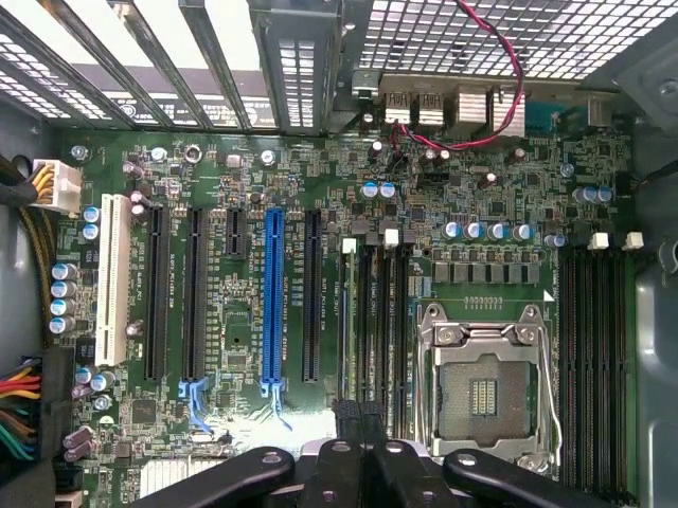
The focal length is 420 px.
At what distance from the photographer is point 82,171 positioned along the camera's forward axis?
8.79 inches

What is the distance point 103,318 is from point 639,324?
29.5 centimetres

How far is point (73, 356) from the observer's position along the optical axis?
0.22 metres

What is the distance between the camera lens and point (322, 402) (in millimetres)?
226

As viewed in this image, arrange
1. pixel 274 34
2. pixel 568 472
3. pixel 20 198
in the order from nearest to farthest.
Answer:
pixel 274 34
pixel 20 198
pixel 568 472

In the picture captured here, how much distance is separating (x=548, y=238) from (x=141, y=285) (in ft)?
0.74

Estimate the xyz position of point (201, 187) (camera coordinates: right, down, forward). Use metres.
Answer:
(-0.074, -0.039, 0.227)

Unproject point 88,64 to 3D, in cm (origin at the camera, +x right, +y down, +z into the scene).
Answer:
(-9.6, -7.5, 15.9)

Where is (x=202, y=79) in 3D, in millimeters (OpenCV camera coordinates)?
(-56, -74, 170)

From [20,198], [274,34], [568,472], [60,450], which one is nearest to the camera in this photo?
[274,34]

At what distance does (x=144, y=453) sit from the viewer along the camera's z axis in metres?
0.22

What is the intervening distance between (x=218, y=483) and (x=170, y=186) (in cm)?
18.0

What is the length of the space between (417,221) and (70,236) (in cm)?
18.8

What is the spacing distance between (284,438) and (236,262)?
98 mm

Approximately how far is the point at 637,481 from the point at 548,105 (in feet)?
0.71

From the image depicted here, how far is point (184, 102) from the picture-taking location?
0.19 metres

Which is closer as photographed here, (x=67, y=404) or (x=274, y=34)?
(x=274, y=34)

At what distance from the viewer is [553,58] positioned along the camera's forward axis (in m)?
0.18

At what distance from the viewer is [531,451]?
0.23 meters

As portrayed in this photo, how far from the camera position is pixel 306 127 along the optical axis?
0.724ft

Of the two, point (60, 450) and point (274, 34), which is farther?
point (60, 450)

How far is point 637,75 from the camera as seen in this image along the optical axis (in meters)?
0.18
